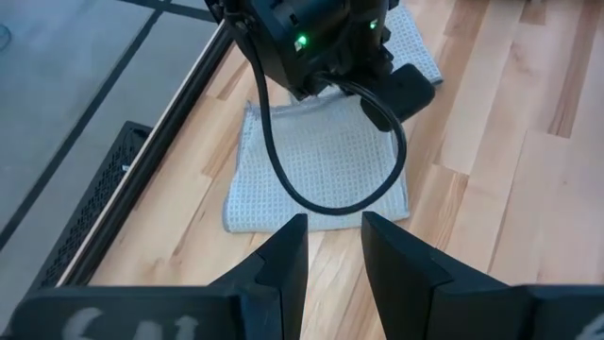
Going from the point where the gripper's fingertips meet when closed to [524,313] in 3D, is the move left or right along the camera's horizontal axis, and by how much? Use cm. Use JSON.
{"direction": "right", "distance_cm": 1.6}

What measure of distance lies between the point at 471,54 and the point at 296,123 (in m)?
0.256

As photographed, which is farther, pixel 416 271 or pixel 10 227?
pixel 10 227

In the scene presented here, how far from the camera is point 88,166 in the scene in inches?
62.78

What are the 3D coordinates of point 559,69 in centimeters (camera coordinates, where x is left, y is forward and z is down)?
(-32.0, 38.1, -13.0)

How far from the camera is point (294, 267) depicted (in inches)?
2.79

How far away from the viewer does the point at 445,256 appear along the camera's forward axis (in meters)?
0.071

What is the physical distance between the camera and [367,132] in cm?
40.4

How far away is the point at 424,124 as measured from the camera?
1.288 ft

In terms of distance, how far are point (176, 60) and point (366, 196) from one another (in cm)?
171.6

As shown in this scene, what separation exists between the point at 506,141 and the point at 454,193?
0.300ft

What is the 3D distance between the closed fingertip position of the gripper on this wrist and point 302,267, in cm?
2.8

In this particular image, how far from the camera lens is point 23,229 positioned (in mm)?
1540

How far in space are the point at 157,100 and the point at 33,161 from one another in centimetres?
78.8

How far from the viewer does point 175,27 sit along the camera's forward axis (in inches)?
72.19

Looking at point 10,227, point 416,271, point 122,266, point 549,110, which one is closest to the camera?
point 416,271

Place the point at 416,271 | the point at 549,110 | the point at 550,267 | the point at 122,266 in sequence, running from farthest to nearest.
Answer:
the point at 122,266 → the point at 549,110 → the point at 550,267 → the point at 416,271

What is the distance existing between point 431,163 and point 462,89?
0.114 meters

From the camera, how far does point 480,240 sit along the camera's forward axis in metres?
0.332

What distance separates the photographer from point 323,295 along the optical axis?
34.6cm

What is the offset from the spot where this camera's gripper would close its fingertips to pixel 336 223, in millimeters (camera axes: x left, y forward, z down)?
(-28, 261, 42)

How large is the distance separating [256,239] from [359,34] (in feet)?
0.859

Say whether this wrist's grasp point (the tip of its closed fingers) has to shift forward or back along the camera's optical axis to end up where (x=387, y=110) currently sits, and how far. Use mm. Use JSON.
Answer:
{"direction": "forward", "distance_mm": 155}

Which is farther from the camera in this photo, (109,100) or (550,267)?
(109,100)

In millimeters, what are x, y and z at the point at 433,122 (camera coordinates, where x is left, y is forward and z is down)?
(-165, 391, -65)

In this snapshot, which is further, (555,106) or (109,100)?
(109,100)

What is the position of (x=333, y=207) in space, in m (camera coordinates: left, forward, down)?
(-0.035, 0.378, 0.042)
